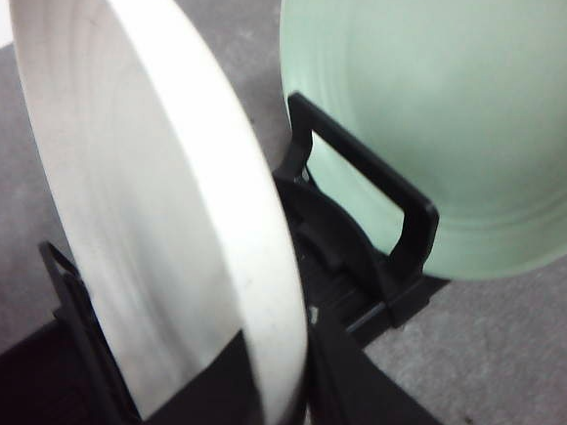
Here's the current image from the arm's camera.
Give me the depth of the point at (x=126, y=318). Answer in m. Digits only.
0.23
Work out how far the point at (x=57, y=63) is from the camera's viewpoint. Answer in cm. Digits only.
19
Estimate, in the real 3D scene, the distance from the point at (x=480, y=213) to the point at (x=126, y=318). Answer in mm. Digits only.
180
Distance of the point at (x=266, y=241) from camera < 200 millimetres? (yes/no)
yes
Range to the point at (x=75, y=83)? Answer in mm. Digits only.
199
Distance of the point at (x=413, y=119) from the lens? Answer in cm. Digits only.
23
